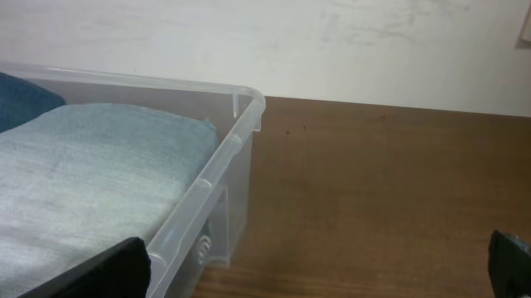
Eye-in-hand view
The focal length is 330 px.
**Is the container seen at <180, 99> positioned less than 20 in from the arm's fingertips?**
yes

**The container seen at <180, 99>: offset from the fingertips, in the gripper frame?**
left 4.7 in, then down 1.1 in, then forward 8.8 in

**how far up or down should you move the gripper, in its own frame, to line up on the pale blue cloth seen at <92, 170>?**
down 1.6 in

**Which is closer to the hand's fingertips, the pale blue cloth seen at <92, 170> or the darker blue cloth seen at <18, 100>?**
the pale blue cloth

